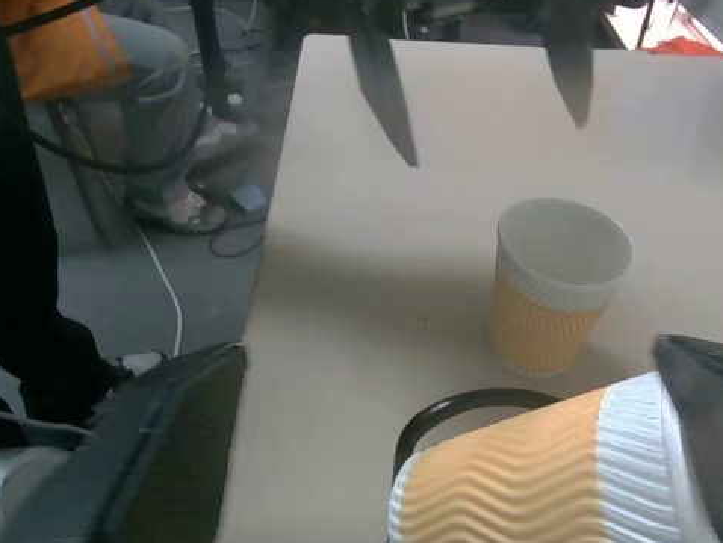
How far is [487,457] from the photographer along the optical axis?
0.156m

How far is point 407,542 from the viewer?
167mm

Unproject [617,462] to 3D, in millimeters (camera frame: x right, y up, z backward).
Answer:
(55, -41, -124)

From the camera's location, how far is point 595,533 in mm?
124

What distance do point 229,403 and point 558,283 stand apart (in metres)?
0.233

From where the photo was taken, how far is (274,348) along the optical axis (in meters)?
0.365

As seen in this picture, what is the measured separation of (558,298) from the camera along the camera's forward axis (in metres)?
0.296

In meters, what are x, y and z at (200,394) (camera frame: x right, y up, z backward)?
(-0.021, -0.016, -0.080)

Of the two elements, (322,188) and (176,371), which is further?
(322,188)

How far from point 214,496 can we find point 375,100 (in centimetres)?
18.7

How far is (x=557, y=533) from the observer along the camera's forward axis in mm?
131

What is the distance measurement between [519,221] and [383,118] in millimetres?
124

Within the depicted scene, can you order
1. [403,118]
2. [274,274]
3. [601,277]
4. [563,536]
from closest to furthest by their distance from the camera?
[563,536] < [403,118] < [601,277] < [274,274]

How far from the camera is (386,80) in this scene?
237 millimetres

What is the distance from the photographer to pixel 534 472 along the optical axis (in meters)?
0.141

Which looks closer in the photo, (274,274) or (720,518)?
(720,518)

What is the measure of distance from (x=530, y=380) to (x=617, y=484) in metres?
0.231

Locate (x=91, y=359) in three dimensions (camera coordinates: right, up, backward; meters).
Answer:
(-0.519, -0.171, -1.177)

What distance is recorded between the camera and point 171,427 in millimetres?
71

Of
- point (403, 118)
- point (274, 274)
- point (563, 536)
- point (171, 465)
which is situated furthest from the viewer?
point (274, 274)

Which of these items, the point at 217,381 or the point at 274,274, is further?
the point at 274,274

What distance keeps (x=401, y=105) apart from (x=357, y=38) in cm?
3.1

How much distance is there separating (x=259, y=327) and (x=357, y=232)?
11.3cm
